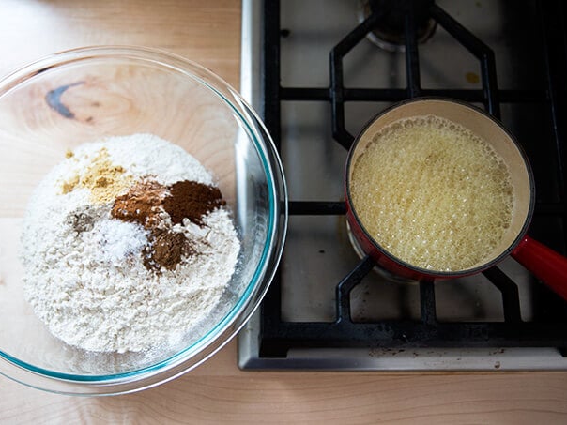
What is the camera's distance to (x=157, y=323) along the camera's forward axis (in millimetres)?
595

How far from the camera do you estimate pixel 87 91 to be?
70 centimetres

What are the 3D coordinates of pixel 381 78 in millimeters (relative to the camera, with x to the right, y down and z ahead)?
(130, -177, 725)

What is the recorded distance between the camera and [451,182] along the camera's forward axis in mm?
590

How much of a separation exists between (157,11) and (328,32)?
0.23 m

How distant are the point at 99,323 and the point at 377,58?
0.48 metres

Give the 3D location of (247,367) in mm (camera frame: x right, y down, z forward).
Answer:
(-42, 179, 633)

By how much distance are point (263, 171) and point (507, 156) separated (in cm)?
27

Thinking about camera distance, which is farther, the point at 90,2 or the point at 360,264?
the point at 90,2

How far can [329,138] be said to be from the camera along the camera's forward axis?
0.70 metres

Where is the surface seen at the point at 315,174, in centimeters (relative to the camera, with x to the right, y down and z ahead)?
(4, -5, 69)

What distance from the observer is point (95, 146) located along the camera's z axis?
2.18ft

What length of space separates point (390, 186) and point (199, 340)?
0.26 metres

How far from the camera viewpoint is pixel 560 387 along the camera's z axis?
65 cm

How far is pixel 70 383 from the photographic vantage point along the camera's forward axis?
1.88 feet

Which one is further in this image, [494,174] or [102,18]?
[102,18]

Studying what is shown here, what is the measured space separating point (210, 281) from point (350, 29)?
0.39 meters

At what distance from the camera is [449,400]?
65 centimetres

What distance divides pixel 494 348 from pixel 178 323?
0.37 metres

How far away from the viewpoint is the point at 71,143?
70 centimetres

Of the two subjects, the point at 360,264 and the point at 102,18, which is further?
the point at 102,18
